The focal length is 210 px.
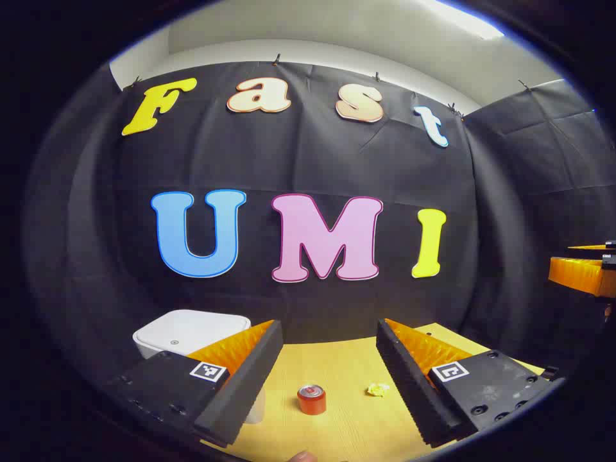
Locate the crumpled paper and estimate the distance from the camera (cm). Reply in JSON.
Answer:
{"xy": [377, 389], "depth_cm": 40.7}

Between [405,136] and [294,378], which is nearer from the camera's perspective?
[294,378]

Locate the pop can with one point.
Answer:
(311,399)

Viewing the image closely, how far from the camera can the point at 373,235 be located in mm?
659

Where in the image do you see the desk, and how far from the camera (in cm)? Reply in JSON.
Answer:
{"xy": [353, 359], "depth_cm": 59.4}

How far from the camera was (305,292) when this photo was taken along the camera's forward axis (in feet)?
2.182

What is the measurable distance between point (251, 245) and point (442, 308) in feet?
2.713

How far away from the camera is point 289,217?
65.1cm

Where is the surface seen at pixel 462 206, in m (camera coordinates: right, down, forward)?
(0.638, -0.121, 0.671)

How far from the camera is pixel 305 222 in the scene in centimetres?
65.4

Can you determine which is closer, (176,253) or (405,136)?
(176,253)

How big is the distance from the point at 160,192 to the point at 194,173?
150mm

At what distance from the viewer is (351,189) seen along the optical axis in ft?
2.184

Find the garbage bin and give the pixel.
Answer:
[190,330]

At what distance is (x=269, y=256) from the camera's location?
651 millimetres

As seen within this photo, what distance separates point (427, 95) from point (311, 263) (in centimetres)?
109.5

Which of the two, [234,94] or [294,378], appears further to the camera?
[234,94]

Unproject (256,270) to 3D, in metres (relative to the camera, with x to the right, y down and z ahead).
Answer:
(-0.170, 0.145, 0.649)

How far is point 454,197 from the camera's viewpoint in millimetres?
670

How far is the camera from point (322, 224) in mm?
656

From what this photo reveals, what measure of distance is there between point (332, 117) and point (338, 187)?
0.325 meters
